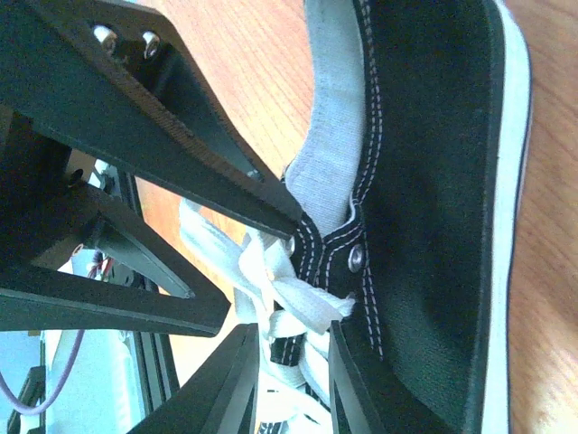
Is the pointing axis of your fingers within 2 centimetres of the shoe? Format: JSON -> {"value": false}
How much reach is still needed along the approach axis to get level with the shoe? Measure in centimetres. Format: JSON -> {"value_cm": 4.2}
